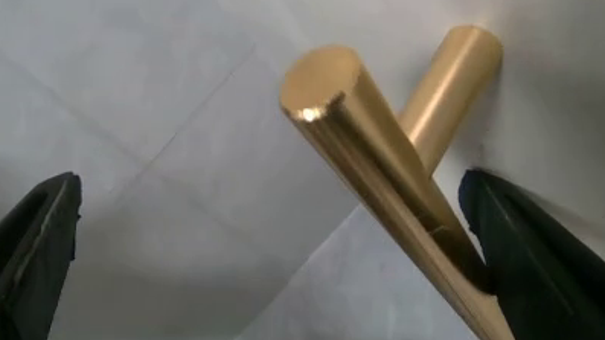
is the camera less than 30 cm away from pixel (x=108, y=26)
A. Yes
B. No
B
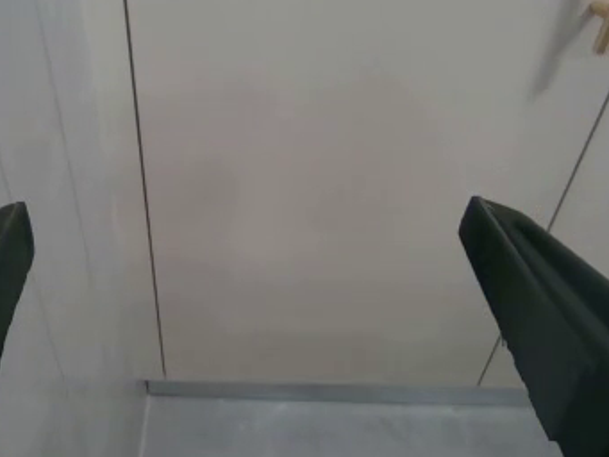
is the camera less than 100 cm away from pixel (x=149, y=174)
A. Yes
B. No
A
